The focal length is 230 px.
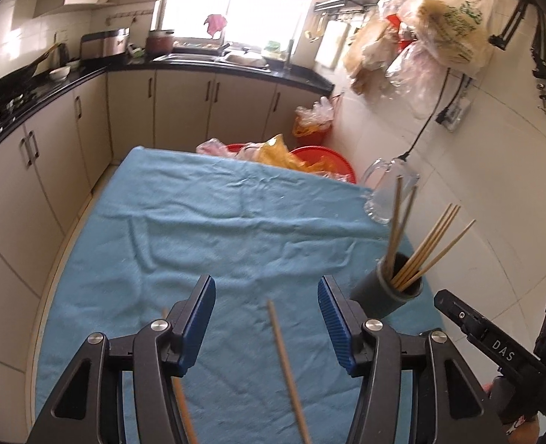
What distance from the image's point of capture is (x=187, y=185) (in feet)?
1.44

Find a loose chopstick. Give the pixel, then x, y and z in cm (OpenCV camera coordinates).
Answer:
[288, 376], at (2.1, 19.7, 24.7)

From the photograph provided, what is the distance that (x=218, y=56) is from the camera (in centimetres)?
134.0

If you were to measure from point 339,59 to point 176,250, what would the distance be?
1453mm

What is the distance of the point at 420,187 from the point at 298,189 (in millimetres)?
420

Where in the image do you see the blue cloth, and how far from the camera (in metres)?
(232, 233), 0.386 metres

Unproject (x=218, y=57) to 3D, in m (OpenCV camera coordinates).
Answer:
(-0.360, -1.114, 1.249)

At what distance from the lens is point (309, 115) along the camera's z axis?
1163mm

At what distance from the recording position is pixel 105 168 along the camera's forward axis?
1.31 metres

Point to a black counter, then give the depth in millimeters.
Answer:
(178, 66), 1033 millimeters

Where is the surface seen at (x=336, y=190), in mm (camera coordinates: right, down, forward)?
(162, -81, 574)

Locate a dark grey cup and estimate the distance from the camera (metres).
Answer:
(389, 293), 0.278 metres

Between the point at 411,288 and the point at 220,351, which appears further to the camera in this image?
the point at 411,288

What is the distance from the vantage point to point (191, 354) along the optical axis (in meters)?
0.08

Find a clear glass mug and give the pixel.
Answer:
(385, 192)

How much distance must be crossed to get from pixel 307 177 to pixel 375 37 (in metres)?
0.75

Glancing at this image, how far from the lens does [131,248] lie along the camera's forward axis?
30.6cm

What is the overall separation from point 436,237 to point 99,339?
395 millimetres

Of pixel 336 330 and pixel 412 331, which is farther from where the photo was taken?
pixel 412 331

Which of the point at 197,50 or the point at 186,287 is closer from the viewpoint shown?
the point at 186,287

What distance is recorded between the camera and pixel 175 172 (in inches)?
17.86

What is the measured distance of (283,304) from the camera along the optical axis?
1.059 ft
